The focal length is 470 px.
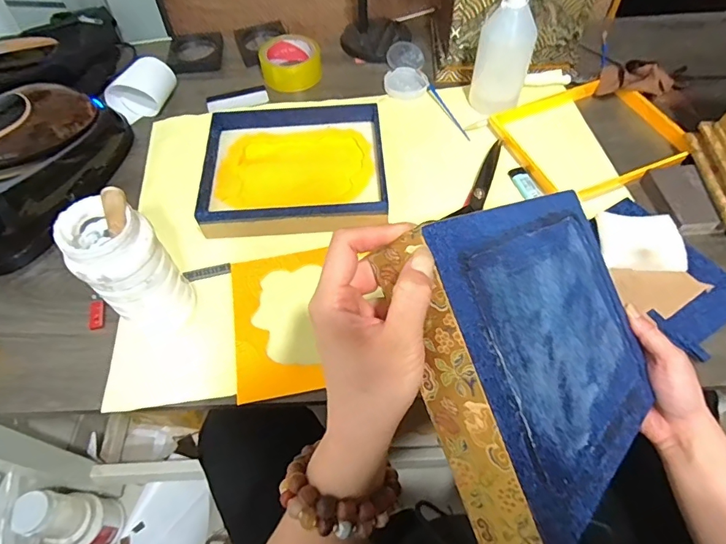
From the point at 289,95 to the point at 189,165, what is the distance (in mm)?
220

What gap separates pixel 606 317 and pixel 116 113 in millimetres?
709

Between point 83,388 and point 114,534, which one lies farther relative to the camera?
point 114,534

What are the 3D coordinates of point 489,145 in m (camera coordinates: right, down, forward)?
(0.187, -0.187, 0.686)

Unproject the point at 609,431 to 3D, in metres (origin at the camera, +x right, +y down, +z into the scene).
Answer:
(0.182, 0.118, 0.343)

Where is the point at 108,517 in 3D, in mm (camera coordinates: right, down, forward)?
(-556, 537, 1018)

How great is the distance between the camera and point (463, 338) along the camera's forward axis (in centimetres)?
26.4

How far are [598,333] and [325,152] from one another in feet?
1.45

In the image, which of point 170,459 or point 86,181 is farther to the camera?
point 170,459

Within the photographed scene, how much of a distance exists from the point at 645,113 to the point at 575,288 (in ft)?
1.58

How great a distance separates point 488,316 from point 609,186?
0.47 meters

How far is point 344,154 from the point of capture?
26.35 inches

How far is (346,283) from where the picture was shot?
273 millimetres

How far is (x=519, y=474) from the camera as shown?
0.854ft

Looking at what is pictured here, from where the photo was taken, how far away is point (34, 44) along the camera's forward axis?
580 mm

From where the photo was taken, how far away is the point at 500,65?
0.67 metres

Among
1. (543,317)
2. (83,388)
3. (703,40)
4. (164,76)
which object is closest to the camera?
(543,317)

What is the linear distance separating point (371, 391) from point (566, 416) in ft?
0.48

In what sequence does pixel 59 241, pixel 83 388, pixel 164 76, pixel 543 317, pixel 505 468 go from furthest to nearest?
pixel 164 76, pixel 83 388, pixel 59 241, pixel 543 317, pixel 505 468

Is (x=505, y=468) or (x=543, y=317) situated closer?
(x=505, y=468)

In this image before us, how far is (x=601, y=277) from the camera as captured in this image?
0.42m

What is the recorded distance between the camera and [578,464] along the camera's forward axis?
30.2 cm

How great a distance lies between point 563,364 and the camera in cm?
32.8
